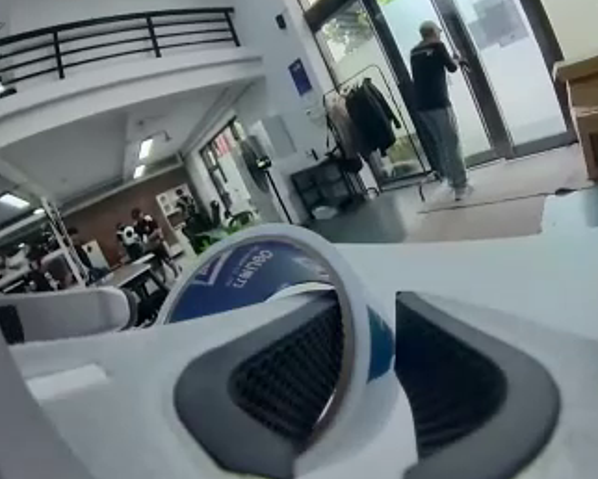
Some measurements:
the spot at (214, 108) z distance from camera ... 5.314m.
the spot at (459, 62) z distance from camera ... 2.065m.
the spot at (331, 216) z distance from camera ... 3.887m.
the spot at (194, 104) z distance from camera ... 4.791m.
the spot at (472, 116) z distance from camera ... 2.331m.
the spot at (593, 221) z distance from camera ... 1.034m.
